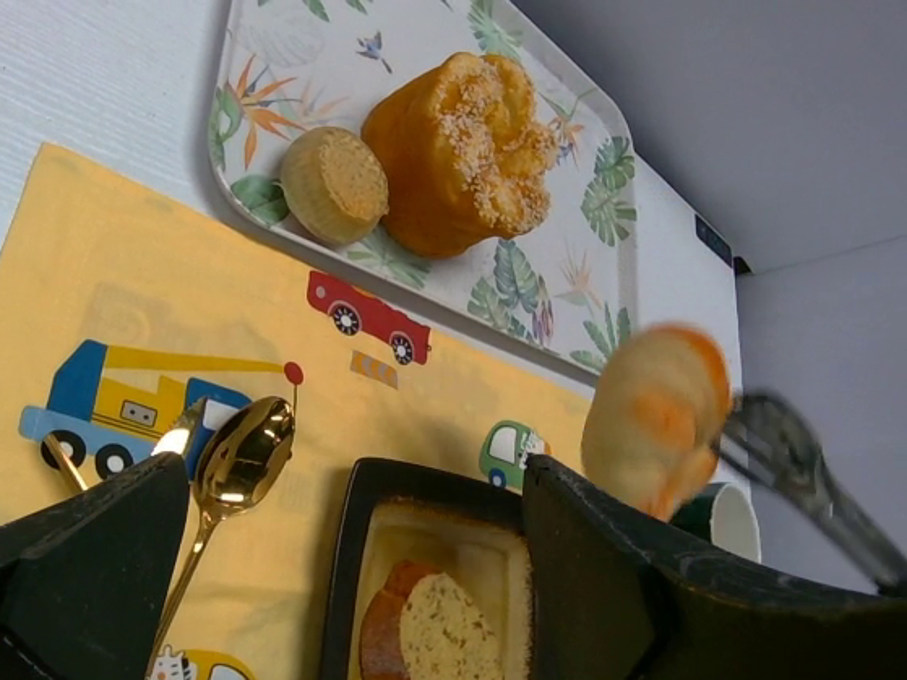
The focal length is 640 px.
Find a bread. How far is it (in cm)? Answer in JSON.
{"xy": [659, 406], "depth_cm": 28.8}
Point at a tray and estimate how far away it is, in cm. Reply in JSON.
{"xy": [307, 64], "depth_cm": 40.6}
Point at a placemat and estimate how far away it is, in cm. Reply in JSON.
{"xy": [130, 304], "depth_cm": 31.2}
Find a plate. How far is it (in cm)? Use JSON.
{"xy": [455, 523], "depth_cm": 41.1}
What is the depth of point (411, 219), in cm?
40.5
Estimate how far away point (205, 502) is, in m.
0.313
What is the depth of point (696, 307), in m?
0.754
